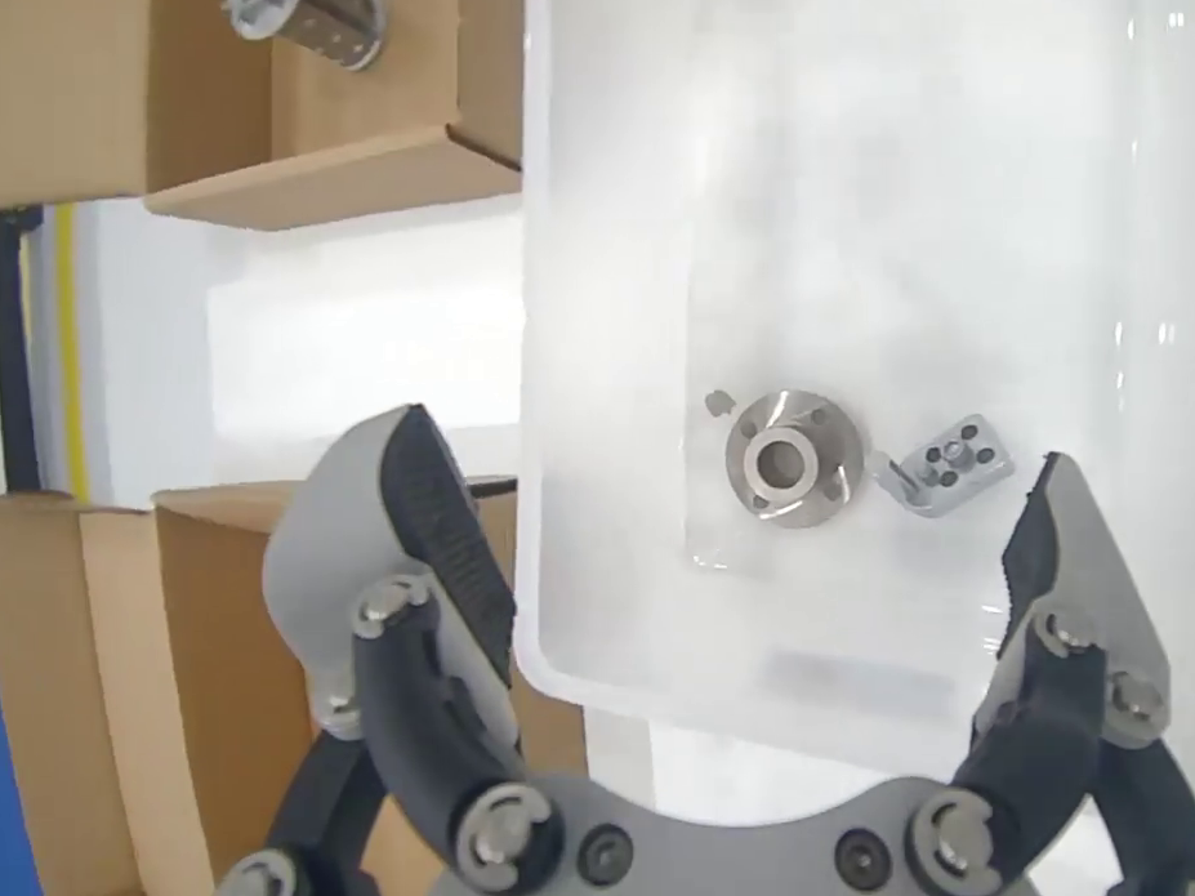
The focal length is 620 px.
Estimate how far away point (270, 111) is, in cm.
33.7
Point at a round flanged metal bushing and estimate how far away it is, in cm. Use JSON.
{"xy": [792, 446], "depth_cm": 23.8}
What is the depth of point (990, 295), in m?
0.221
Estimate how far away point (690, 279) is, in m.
0.258
